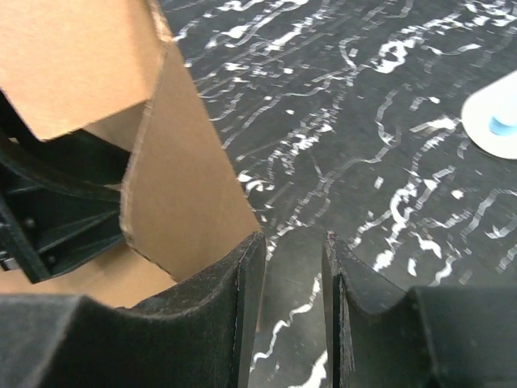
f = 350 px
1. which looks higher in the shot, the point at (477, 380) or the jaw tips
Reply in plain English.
In the shot, the jaw tips appear higher than the point at (477, 380).
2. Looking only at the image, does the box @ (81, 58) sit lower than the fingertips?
No.
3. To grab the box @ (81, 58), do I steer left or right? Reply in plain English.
In the photo, the box @ (81, 58) is found to the left of the gripper.
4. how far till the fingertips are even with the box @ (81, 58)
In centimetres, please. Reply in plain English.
The approach-axis offset between the TCP and the box @ (81, 58) is 3.8 cm.
